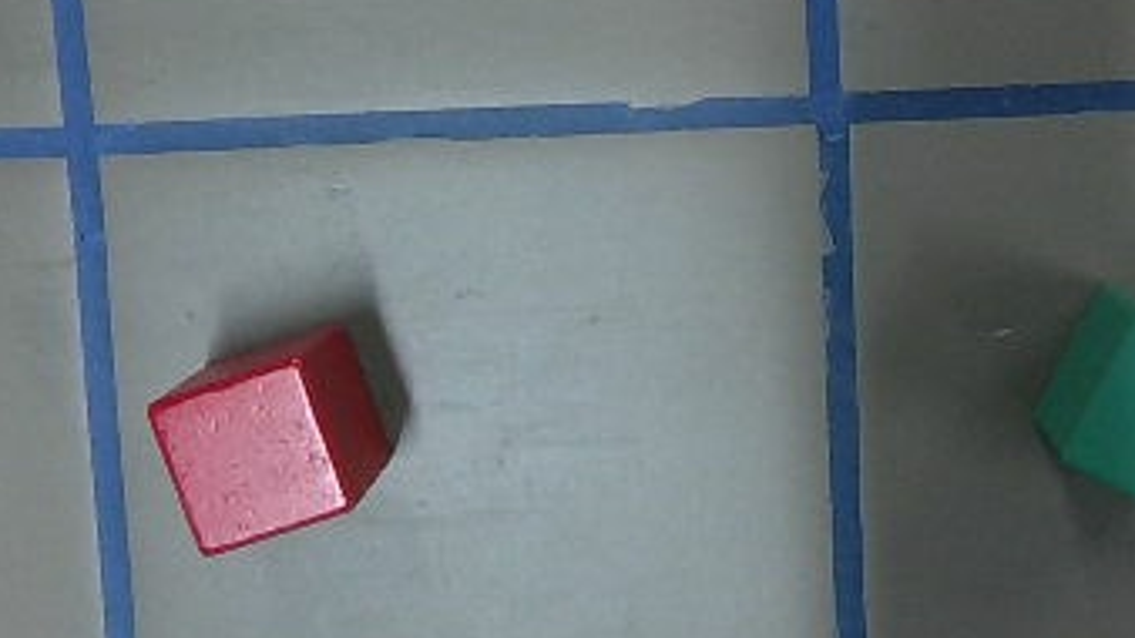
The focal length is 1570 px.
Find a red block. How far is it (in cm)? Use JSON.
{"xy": [273, 438], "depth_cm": 47.3}
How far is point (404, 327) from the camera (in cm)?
52.5
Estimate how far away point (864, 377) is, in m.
0.521
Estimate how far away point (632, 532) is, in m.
0.532
